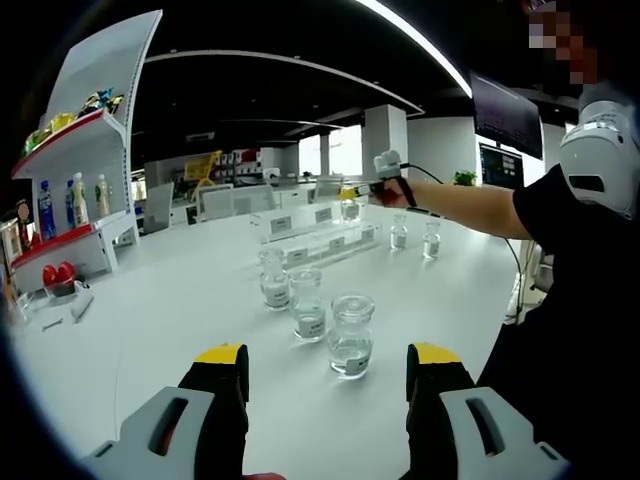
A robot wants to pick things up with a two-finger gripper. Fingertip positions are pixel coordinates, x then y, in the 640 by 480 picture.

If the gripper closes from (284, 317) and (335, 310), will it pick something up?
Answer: No

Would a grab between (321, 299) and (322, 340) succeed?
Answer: No

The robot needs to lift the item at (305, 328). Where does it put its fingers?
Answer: [[281, 298], [330, 295]]

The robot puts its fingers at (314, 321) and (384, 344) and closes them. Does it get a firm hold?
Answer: Yes

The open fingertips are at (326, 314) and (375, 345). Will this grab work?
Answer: Yes

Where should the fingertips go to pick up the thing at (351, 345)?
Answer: [[319, 327], [382, 330]]

